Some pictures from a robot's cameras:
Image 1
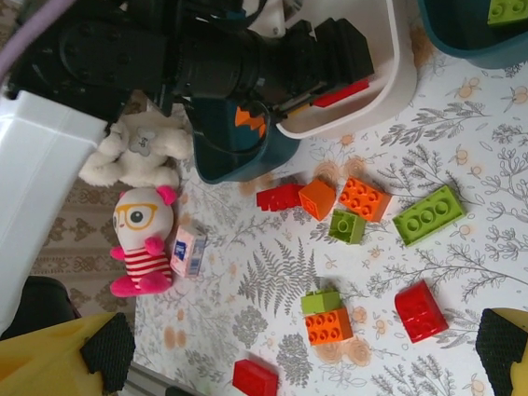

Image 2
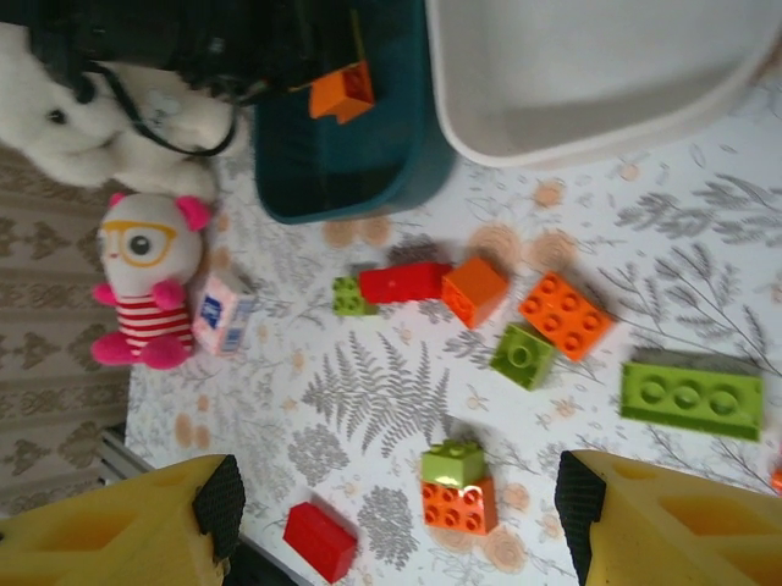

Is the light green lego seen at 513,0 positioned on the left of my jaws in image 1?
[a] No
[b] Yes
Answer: a
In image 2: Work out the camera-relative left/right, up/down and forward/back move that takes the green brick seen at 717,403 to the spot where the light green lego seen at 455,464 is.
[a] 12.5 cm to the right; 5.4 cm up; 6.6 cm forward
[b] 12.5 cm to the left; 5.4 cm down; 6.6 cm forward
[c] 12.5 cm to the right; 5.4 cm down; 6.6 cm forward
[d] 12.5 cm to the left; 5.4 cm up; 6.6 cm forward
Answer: b
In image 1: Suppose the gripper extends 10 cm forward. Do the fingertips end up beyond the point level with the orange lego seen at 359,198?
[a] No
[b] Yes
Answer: a
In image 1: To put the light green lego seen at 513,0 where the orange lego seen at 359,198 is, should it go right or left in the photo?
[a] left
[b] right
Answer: a
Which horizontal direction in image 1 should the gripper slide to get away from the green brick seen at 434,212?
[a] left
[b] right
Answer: a
